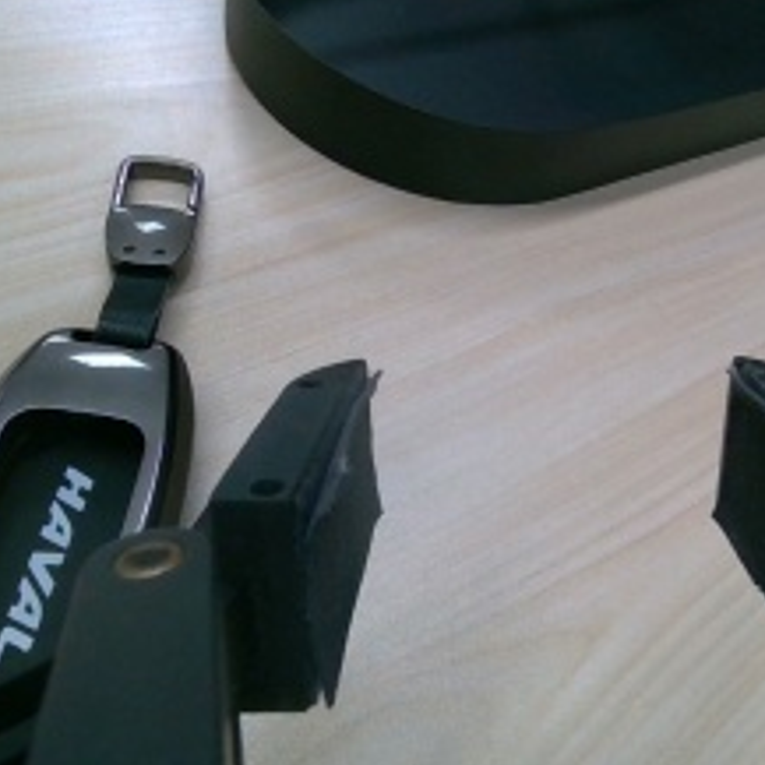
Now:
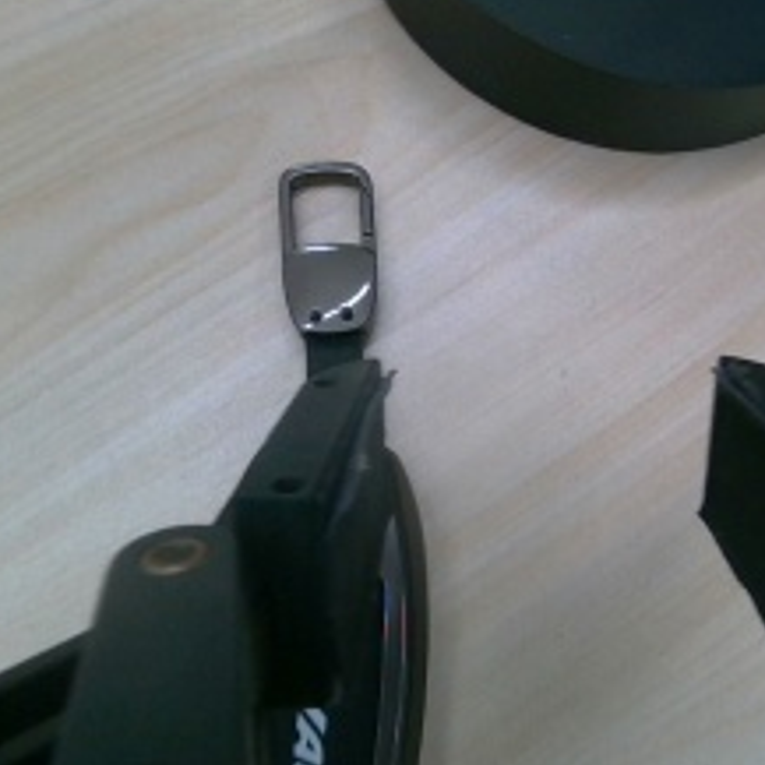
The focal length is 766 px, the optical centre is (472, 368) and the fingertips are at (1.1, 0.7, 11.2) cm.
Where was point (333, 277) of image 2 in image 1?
[153, 229]
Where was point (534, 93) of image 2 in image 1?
[357, 139]
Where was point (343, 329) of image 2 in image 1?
[154, 262]
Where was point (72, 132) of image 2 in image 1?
out of view
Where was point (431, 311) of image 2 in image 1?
[240, 279]
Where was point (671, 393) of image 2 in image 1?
[452, 365]
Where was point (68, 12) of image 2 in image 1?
out of view
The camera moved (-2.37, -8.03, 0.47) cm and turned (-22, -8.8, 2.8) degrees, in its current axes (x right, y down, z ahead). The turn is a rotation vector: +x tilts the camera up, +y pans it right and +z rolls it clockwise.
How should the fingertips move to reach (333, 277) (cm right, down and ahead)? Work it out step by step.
Match in image 1: (153, 229)
Lens distortion: small
With the camera's turn undone = (153, 229) rotated by (22, 8.8, -2.8) degrees = (233, -82)
Shift in y = -82 - 277 = -359 px
Pixels from centre = -82 - 368 = -450 px
Depth = (focal length × move down - pixels from centre × move ahead) / shift = (766 × (-8.03) - (-450) × 0.47) / (-359) = (-6150.98 - (-211.5)) / (-359) = -5939.48 / (-359) = 16.5 cm
Right of the camera = (x - centre x) × depth / focal length = (333 - 472) × 16.5 / 766 = -3.0 cm
Down from the camera = (y - centre y) × depth / focal length = (277 - 368) × 16.5 / 766 = -2.0 cm
From the fingertips = (right, down, depth) - fingertips = (-3.0, -2.0, 16.5) - (1.1, 0.7, 11.2) = (-4.1, -2.7, 5.3) cm
If I closed now, would that point be between the fingertips? no
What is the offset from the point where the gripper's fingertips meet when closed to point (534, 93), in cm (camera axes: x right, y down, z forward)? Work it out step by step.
Match in image 1: (357, 139)
Lens distortion: small
With the camera's turn undone = (357, 139) rotated by (22, 8.8, -2.8) degrees = (443, -233)
Shift in y = -233 - 93 = -326 px
Pixels from centre = -233 - 368 = -601 px
Depth = (focal length × move down - pixels from centre × move ahead) / shift = (766 × (-8.03) - (-601) × 0.47) / (-326) = (-6150.98 - (-282.47)) / (-326) = -5868.51 / (-326) = 18.0 cm
Right of the camera = (x - centre x) × depth / focal length = (534 - 472) × 18.0 / 766 = 1.5 cm
Down from the camera = (y - centre y) × depth / focal length = (93 - 368) × 18.0 / 766 = -6.5 cm
From the fingertips = (right, down, depth) - fingertips = (1.5, -6.5, 18.0) - (1.1, 0.7, 11.2) = (0.4, -7.2, 6.8) cm
If I closed now, would that point be between the fingertips? no
